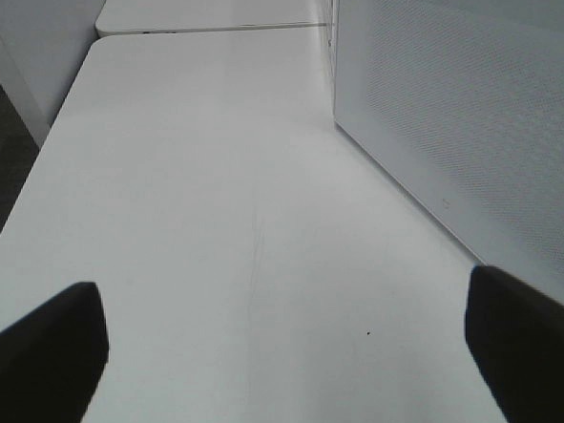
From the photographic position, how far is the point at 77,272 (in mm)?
440

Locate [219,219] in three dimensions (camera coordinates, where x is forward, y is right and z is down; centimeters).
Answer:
(47.0, -6.2, 0.8)

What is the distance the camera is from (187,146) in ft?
1.777

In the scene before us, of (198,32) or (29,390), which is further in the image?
(198,32)

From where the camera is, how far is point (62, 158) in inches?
21.35

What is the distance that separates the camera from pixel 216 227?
1.521 ft

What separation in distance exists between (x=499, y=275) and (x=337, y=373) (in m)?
0.278

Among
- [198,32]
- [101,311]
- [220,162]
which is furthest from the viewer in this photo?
[198,32]

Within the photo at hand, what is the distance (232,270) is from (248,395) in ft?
0.366

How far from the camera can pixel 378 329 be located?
1.270ft

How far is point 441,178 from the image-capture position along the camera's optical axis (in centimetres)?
41.0

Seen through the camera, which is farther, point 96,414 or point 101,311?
point 96,414

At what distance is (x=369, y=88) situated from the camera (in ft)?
1.486

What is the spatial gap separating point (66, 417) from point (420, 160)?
37.7cm

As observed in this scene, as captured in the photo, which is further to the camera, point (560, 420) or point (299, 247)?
point (299, 247)

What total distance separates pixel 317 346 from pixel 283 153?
0.226 metres

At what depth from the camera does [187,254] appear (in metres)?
0.446

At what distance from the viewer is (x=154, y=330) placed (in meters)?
0.399

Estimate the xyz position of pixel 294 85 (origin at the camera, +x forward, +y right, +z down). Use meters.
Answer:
(0.605, 0.016, -0.163)

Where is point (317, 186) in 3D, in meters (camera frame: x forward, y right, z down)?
(0.490, 0.037, -0.026)

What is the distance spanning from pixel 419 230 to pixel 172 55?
1.414ft

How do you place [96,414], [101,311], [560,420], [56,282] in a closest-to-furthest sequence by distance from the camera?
[560,420]
[101,311]
[96,414]
[56,282]

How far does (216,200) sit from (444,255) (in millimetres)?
229
